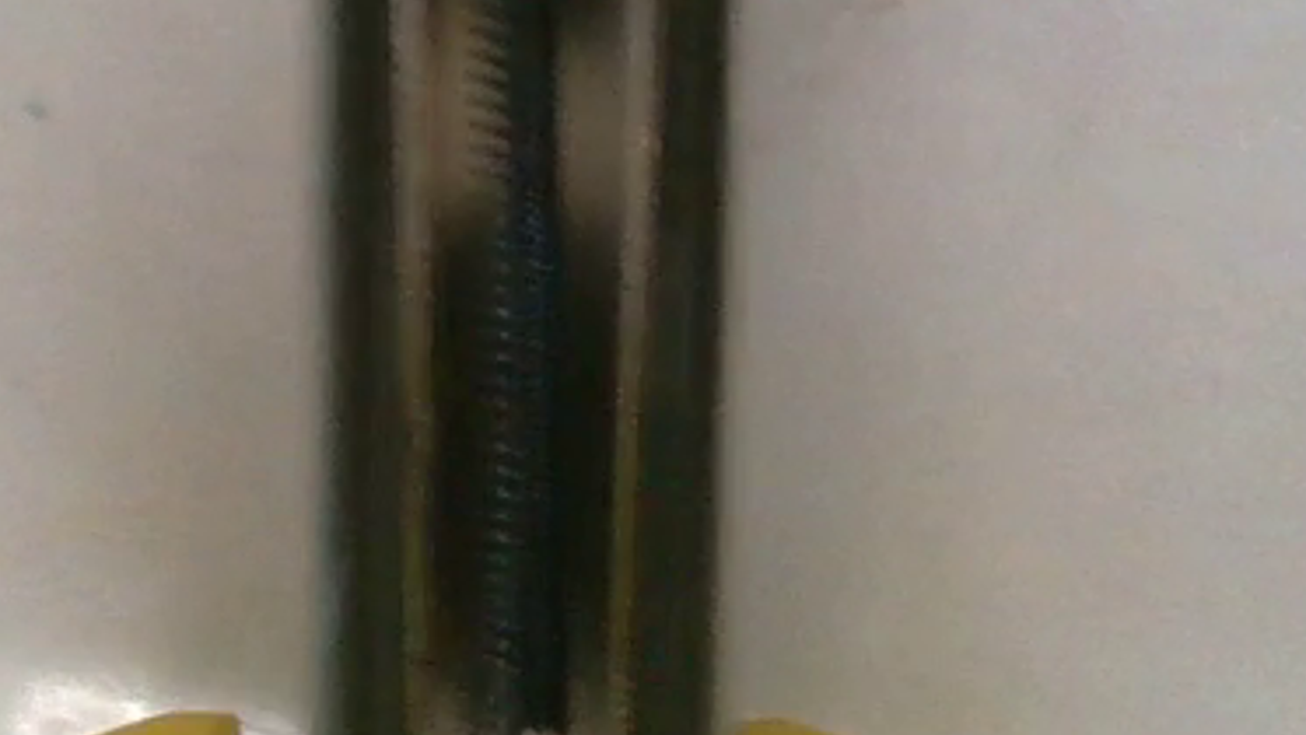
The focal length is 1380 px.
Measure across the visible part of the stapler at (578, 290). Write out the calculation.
Actual size ~ 2.7 cm
Edge pixels: (330, 289), (722, 291)
Apparent size = sqrt((722 - 330)**2 + (291 - 289)**2) = 392 px
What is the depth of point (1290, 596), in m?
0.096
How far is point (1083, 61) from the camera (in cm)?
9.0
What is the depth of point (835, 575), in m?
0.099
